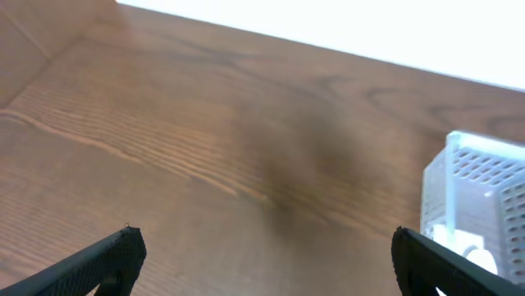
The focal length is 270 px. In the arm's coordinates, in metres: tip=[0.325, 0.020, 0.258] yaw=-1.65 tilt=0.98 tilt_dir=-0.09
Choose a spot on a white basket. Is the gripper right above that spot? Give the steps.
White basket: pixel (472, 205)
Where the gripper would land: (261, 285)
Offset right in the picture ≈ 0.299 m
Offset up in the picture ≈ 0.101 m
Picture right, in the arm's axes = (cos(yaw), sin(yaw)) = (cos(-1.65), sin(-1.65)) = (-0.079, -0.997)
Picture up, in the arm's axes = (-sin(yaw), cos(yaw)) = (0.997, -0.079)
Move = offset right × picture right + offset up × picture up = 0.299 × (-0.079, -0.997) + 0.101 × (0.997, -0.079) = (0.077, -0.306) m
New position = tip + move = (0.325, 0.020) + (0.077, -0.306) = (0.402, -0.286) m
Length of the move = √(0.077² + (-0.306)²) = 0.316 m
Lined up (within 0.02 m)? 0.316 ≥ 0.02, so no
